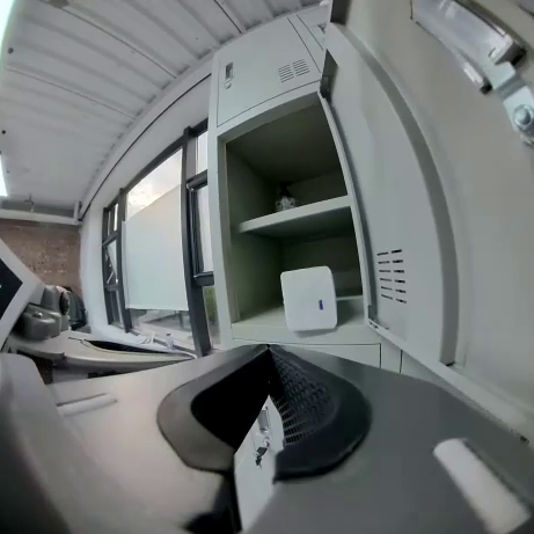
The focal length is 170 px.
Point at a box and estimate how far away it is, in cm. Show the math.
Position in the image: (309, 299)
Opposite edges: (305, 267), (314, 333)
Size in pixels = sqrt((314 - 305)^2 + (333 - 267)^2) = 67 px
True size: about 9.8 cm
Distance = focal length * true size / size in pixels = 170 * 9.8 / 67 = 24.9 cm
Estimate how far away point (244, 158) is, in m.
0.444
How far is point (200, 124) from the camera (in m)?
1.471
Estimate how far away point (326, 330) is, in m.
0.242
